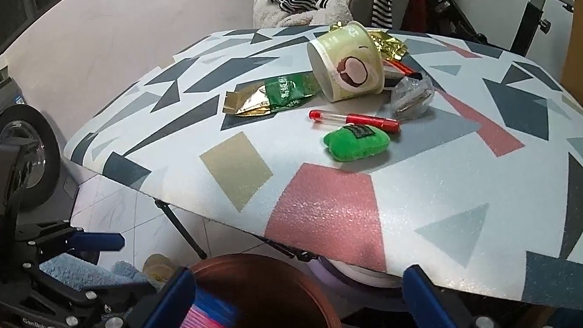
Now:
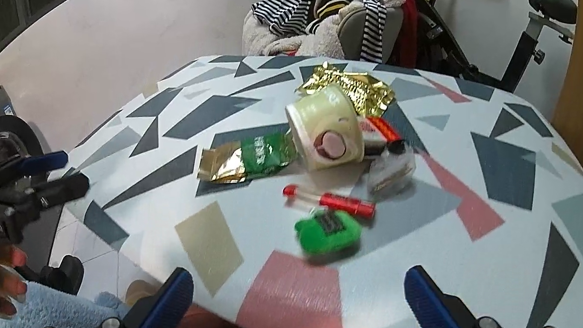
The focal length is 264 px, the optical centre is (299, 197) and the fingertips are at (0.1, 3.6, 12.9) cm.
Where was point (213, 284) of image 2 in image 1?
[240, 199]
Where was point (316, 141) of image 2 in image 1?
[339, 66]
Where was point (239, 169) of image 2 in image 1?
[263, 103]
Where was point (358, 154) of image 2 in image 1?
[379, 83]
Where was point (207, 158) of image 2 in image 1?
[232, 98]
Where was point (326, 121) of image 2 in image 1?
[347, 49]
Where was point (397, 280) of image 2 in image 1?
[430, 185]
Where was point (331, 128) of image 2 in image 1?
[352, 55]
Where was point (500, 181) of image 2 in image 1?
[515, 115]
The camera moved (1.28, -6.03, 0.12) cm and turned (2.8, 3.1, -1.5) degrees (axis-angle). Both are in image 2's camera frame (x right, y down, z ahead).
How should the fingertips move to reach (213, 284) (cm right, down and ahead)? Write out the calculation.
Same point in image 1: (240, 199)
Lens distortion: too large to triangulate
Depth ≈ 19.6 cm
Right of the camera ≈ -6.9 cm
Down from the camera ≈ 7.0 cm
Offset = (right, down, depth) - fingertips = (-6.9, 7.0, 19.6) - (0.1, 3.6, 12.9) = (-7.0, 3.4, 6.7) cm
Between the fingers? no
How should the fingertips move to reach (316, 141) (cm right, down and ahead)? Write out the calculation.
Same point in image 1: (339, 66)
Lens distortion: too large to triangulate
Depth ≈ 22.8 cm
Right of the camera = (x - centre x) · depth / focal length = (316 - 299) · 22.8 / 264 = 1.5 cm
Down from the camera = (y - centre y) · depth / focal length = (141 - 197) · 22.8 / 264 = -4.8 cm
Offset = (right, down, depth) - fingertips = (1.5, -4.8, 22.8) - (0.1, 3.6, 12.9) = (1.4, -8.4, 9.9) cm
Between the fingers? no
